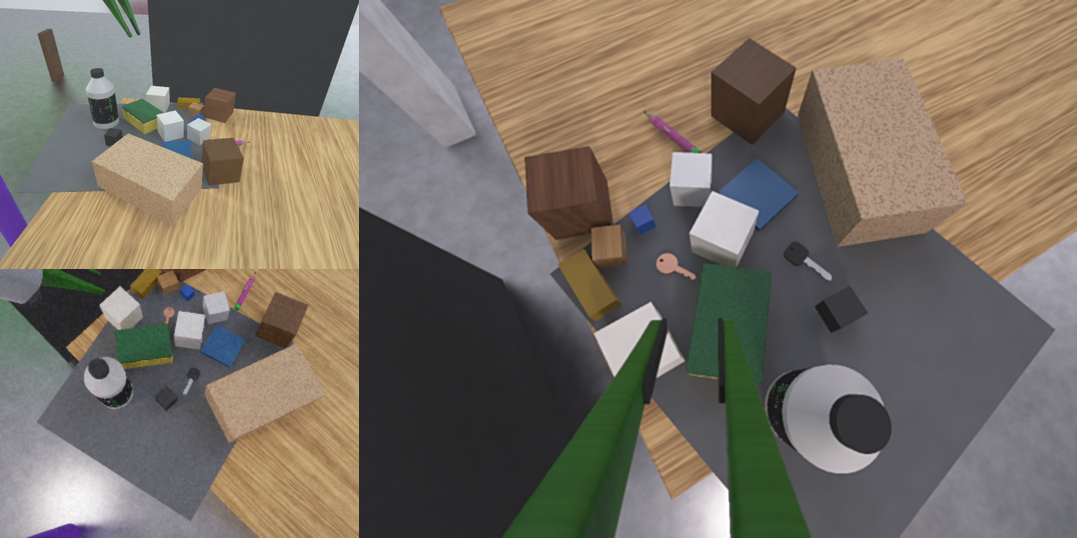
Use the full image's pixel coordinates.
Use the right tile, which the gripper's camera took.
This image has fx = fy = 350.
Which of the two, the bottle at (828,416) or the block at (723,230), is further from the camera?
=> Farther: the block
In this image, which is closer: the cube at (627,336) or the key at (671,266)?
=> The cube sits closer.
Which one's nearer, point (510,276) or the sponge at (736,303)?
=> It looks like the sponge at (736,303) is nearer.
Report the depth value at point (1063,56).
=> That's 18.7 inches.
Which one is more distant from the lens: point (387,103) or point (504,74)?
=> Point (387,103).
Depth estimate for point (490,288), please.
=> Estimated at 40.7 inches.
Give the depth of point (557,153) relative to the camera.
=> Depth: 13.3 inches.
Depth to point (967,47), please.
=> It's about 18.8 inches away.
